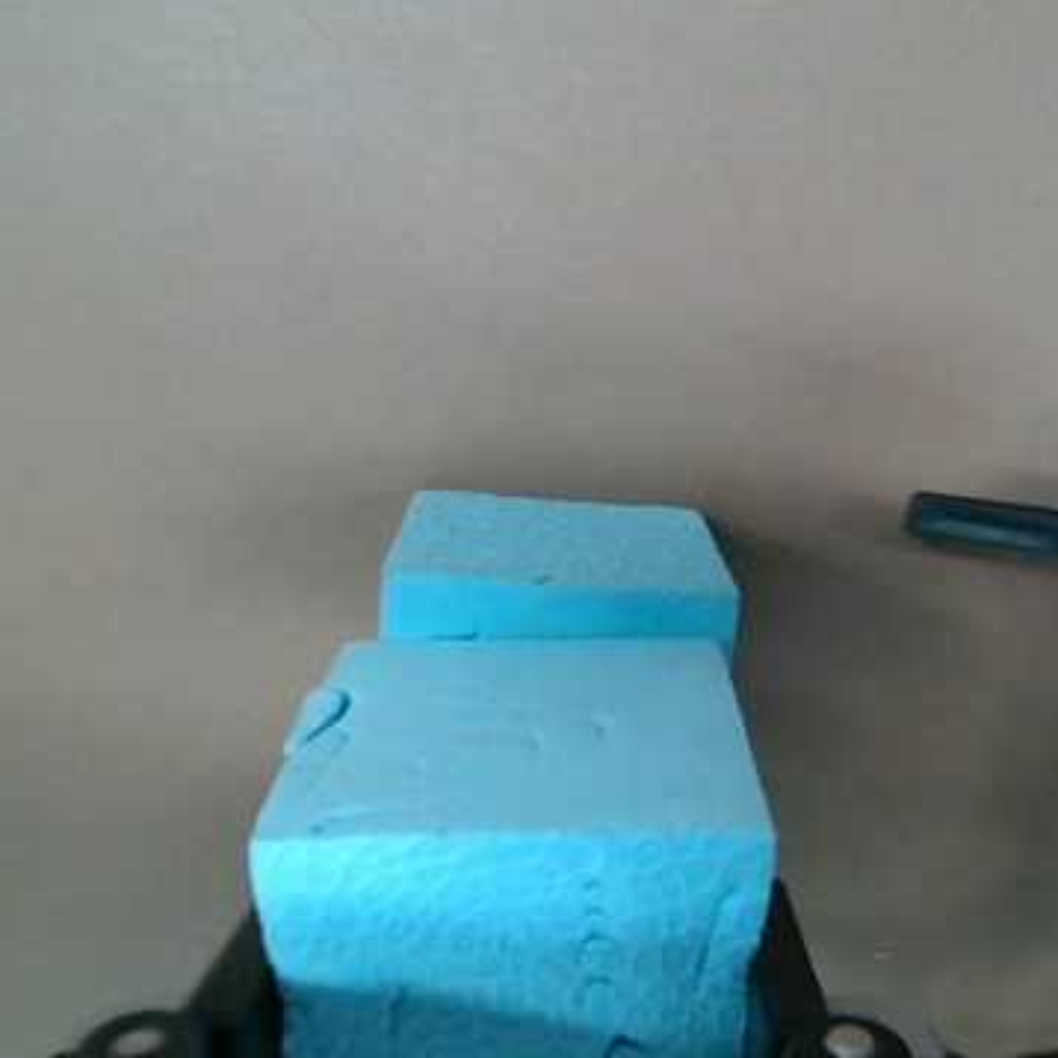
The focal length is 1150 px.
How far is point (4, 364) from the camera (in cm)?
22.9
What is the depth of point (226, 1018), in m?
0.121
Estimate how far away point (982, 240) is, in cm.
23.2
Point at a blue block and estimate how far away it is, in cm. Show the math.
Pixel: (483, 565)
Edge pixels: (389, 562), (732, 580)
Size in pixels = sqrt((732 - 389)**2 + (580 - 562)**2) = 343 px
Actual size ~ 5.5 cm
Distance = focal length * actual size / size in pixels = 1150 * 5.5 / 343 = 18.4 cm
